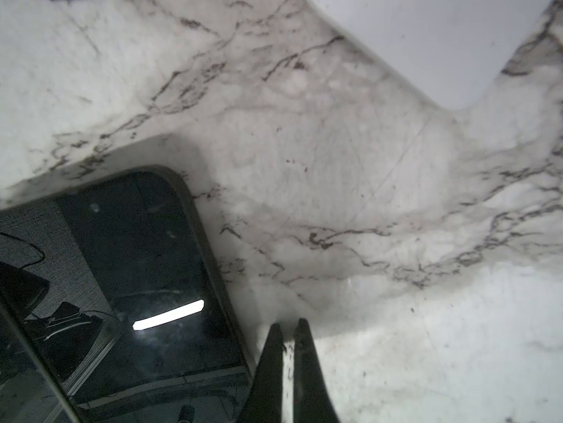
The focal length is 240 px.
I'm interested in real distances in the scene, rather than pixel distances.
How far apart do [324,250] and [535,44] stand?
0.304ft

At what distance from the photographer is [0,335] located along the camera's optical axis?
8.5 cm

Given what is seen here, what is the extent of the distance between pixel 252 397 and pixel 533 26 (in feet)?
0.44

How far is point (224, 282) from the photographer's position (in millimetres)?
91

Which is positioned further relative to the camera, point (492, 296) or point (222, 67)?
point (492, 296)

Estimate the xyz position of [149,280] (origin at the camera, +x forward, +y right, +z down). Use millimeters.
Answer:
(80, -45, 22)

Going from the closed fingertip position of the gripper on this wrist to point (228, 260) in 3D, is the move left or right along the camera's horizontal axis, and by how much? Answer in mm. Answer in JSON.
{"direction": "left", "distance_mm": 18}

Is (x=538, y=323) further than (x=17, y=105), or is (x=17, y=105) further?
(x=538, y=323)

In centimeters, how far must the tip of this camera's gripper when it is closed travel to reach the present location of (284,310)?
1.0

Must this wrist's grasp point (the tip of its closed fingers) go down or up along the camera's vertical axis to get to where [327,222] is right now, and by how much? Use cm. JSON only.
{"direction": "up", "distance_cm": 4.3}

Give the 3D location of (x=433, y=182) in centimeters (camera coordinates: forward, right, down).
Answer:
(8.6, 5.5, -1.0)

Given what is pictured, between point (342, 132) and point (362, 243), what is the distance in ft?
0.13

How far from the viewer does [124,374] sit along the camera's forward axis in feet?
0.30

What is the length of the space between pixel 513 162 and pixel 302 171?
0.249ft

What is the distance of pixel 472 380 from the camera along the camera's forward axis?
0.355 feet

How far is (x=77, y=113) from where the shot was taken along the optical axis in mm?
76

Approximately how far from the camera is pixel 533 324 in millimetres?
102

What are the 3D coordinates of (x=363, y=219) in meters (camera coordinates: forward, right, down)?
(0.088, 0.030, 0.003)

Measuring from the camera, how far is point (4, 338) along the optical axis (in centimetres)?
8.5

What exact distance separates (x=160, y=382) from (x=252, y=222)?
67 millimetres

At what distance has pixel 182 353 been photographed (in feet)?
0.29

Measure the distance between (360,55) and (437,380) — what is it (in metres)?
0.13

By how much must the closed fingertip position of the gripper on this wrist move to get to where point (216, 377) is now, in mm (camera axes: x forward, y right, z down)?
(-4, -23, 12)

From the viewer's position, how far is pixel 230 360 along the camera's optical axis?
3.57 inches

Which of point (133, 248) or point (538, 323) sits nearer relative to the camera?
point (133, 248)
